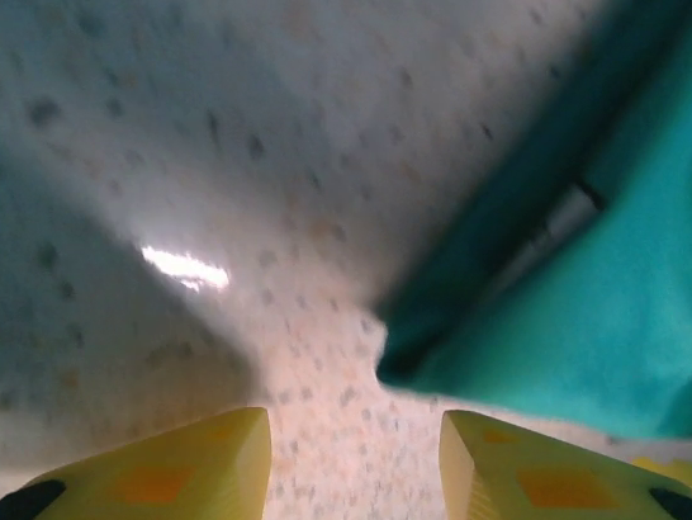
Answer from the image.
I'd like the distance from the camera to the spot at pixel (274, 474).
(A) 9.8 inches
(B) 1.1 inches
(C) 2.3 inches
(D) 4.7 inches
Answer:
(D)
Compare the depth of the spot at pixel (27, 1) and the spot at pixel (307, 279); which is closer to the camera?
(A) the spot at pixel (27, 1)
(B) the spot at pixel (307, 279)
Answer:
(A)
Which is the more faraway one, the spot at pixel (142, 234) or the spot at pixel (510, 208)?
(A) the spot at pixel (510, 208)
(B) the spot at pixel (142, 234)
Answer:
(A)
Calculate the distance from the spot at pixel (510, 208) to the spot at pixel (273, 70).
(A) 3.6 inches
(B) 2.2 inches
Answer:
(B)
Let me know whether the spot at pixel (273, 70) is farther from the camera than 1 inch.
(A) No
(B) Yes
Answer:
(B)
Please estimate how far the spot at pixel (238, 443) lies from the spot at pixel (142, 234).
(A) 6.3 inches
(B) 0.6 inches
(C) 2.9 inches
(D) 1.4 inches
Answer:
(D)
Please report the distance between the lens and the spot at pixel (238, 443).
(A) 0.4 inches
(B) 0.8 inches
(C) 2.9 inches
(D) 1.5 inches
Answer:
(C)
